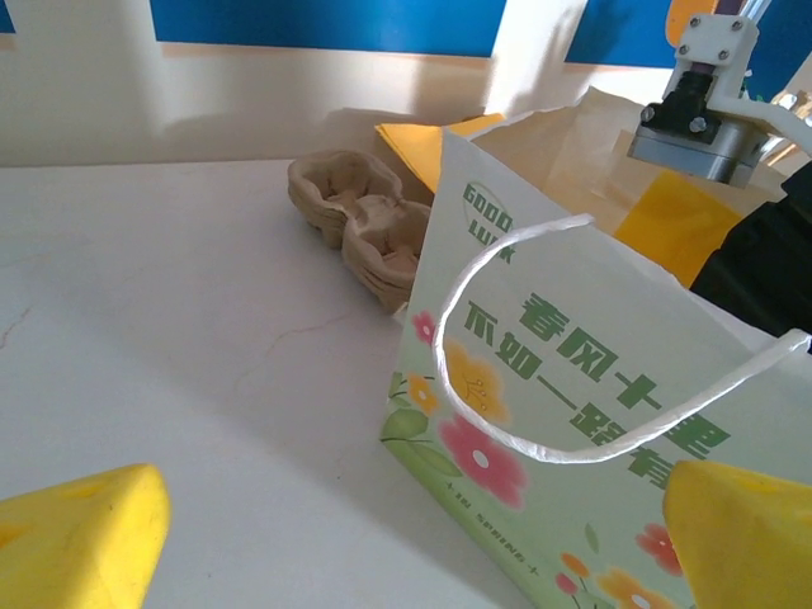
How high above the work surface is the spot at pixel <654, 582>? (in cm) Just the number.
12

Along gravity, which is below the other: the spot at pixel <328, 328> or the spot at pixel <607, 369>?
spot at pixel <328, 328>

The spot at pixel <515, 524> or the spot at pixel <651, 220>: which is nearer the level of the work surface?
spot at pixel <515, 524>

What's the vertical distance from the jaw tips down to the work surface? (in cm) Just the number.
26

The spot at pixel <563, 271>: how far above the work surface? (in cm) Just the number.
24

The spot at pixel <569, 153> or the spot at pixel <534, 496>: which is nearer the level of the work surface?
spot at pixel <534, 496>

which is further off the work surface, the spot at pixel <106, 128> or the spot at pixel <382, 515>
spot at pixel <106, 128>

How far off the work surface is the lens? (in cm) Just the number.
35

